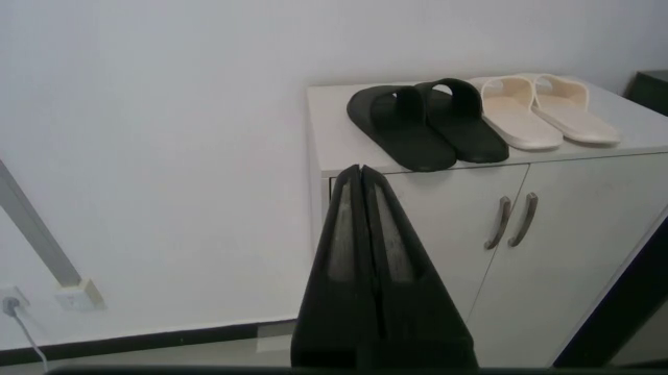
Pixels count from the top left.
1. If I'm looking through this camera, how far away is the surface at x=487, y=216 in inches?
Somewhere near 16.4 in.
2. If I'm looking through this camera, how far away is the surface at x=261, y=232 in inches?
Somewhere near 28.5 in.
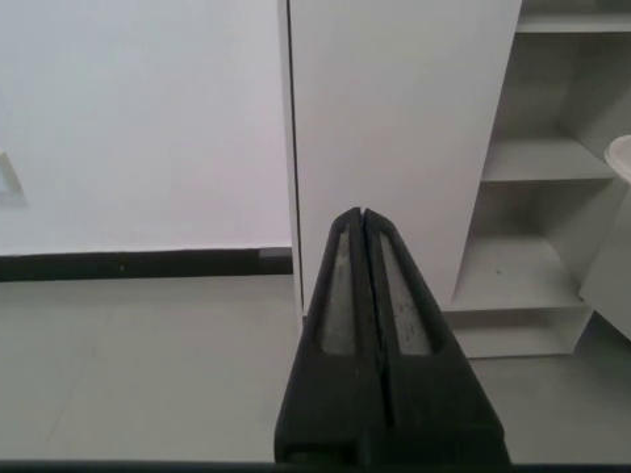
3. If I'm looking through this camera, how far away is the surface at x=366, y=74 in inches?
Somewhere near 17.3 in.
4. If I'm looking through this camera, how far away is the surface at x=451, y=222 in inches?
Somewhere near 21.8 in.
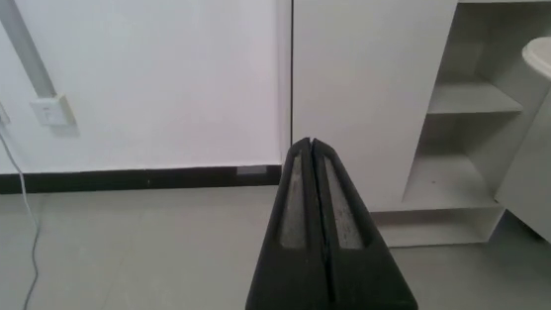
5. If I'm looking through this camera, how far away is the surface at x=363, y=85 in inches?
Somewhere near 19.5 in.
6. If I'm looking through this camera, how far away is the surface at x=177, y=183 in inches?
Somewhere near 34.5 in.
